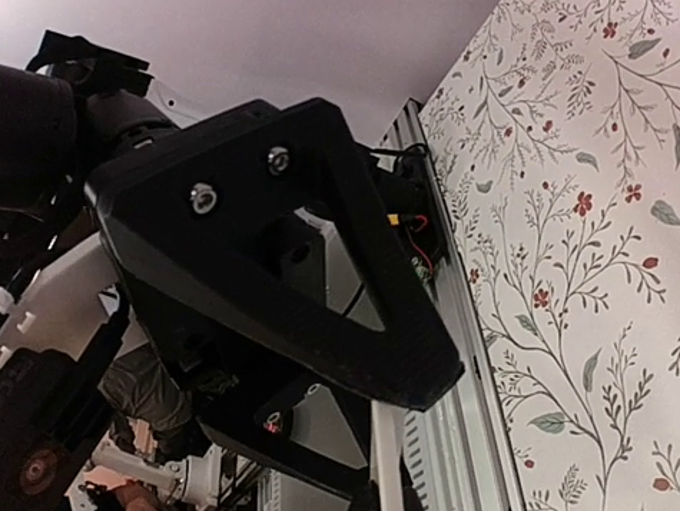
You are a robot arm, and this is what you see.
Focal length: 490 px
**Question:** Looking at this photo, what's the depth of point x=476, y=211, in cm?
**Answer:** 45.7 cm.

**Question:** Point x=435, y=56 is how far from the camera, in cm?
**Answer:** 64.6 cm.

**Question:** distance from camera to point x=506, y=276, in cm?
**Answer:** 38.6 cm.

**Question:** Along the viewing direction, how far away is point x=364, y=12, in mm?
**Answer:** 602 mm.

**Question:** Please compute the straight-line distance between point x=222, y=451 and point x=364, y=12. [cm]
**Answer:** 91.1 cm.

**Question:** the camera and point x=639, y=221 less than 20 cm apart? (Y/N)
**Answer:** N.

